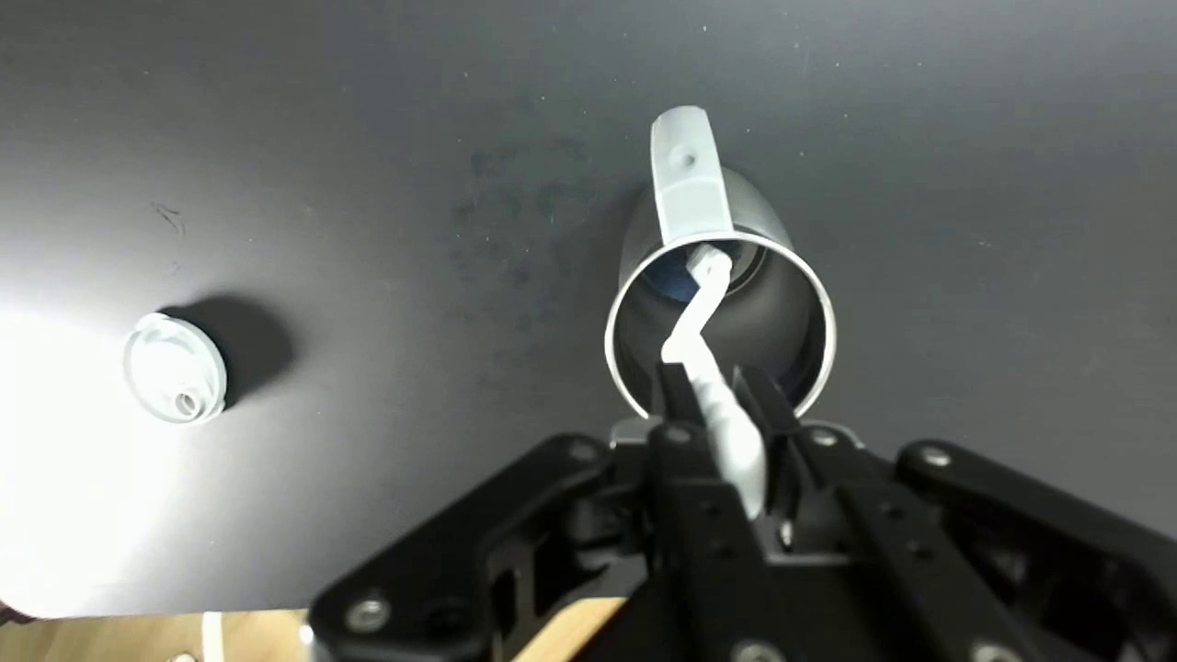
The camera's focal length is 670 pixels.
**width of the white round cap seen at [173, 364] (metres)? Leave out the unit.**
0.088

